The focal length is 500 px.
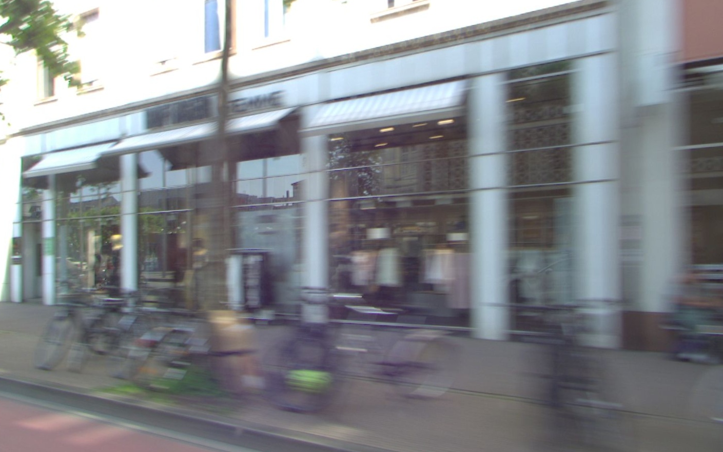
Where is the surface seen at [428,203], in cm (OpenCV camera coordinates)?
(246, -80, 1924)

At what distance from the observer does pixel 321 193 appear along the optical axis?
1043 cm

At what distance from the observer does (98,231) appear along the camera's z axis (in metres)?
15.3

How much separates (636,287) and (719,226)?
19.4 ft

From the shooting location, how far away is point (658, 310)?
26.5ft

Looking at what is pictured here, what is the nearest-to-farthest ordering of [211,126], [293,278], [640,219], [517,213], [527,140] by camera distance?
[211,126], [640,219], [293,278], [527,140], [517,213]

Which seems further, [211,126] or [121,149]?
[121,149]

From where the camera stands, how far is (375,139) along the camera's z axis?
42.6 feet

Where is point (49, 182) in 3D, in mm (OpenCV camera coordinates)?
(-9242, -1243, 14151)

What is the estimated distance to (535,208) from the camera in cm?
1989

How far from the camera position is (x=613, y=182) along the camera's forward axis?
826 centimetres

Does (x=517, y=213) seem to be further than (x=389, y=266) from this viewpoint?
Yes

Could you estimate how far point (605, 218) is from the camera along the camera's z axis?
8326 millimetres

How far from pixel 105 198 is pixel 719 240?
16.9 m

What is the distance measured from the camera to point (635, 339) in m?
7.97

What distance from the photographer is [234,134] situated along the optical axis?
227 inches

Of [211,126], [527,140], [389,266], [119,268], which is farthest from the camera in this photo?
[527,140]

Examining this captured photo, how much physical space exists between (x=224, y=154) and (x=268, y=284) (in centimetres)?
503

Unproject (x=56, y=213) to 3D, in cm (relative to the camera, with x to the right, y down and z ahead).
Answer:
(-901, -36, 1414)

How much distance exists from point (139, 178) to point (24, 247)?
214 inches

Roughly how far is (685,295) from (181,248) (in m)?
12.7

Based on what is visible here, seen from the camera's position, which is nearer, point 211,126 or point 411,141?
point 211,126

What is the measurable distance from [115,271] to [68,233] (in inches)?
92.0
